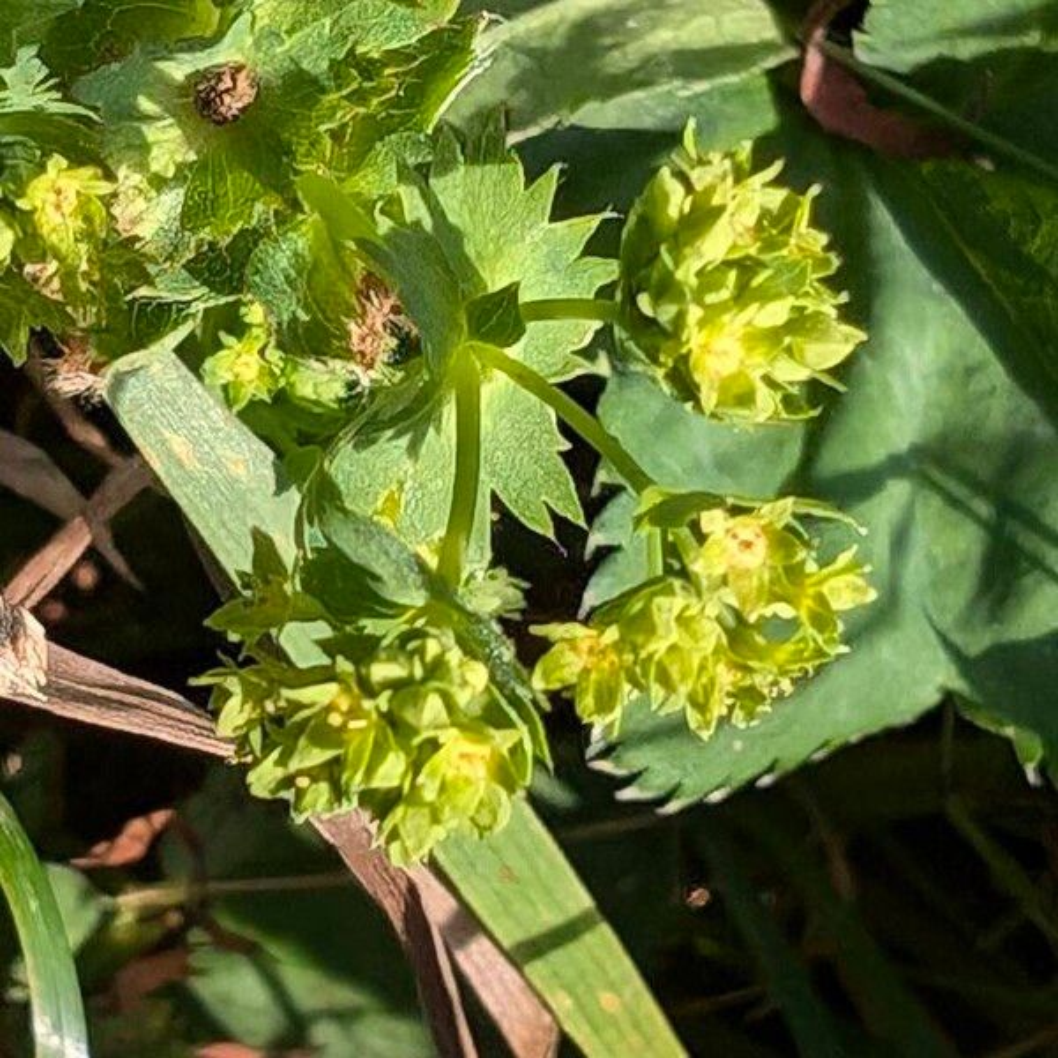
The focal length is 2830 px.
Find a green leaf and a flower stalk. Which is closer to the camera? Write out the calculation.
Green leaf: at (526, 850), depth ≈ 19.3 cm
Flower stalk: at (462, 469), depth ≈ 16.7 cm
Comparison: 16.7 < 19.3
Answer: flower stalk
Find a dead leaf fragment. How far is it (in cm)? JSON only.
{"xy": [127, 841], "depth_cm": 21.4}
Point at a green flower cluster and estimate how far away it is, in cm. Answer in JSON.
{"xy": [711, 626], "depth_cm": 16.1}
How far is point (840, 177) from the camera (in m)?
0.196
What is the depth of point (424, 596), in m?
0.163
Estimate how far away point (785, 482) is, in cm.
19.3
